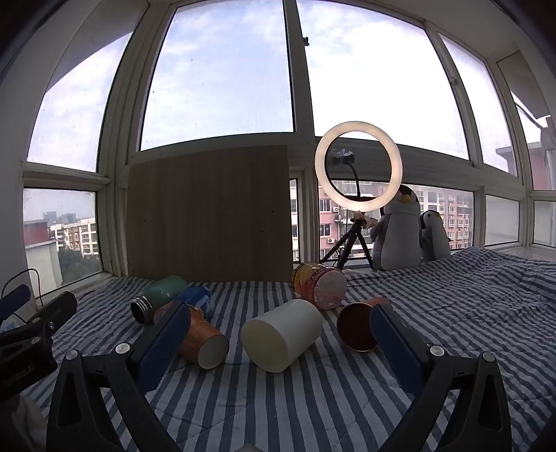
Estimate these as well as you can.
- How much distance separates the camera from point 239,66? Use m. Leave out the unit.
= 0.603
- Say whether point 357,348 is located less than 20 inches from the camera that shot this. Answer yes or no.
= Yes.
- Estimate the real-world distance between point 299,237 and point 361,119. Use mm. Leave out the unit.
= 494
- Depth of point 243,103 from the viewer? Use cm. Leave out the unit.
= 62.6
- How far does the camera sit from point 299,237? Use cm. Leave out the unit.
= 70.7
